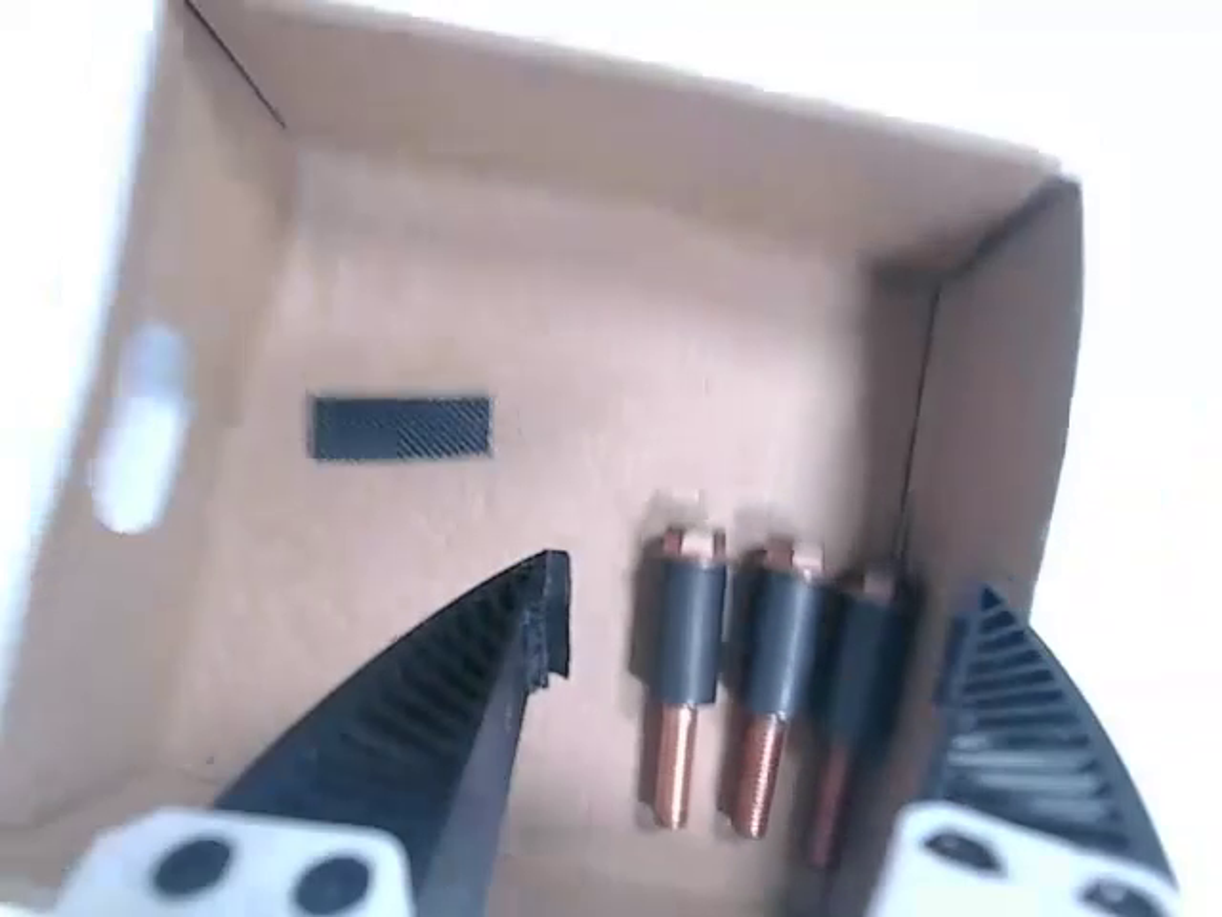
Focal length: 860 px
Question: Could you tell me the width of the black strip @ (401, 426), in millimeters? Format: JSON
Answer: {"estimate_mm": 18}

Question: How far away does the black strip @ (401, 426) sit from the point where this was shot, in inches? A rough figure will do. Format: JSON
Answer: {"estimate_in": 10}

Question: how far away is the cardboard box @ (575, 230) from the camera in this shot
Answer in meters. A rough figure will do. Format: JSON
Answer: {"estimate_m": 0.25}

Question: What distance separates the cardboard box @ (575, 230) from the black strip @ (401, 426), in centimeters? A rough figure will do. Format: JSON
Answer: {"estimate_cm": 8}

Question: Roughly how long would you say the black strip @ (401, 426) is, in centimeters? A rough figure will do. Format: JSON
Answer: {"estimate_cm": 5}

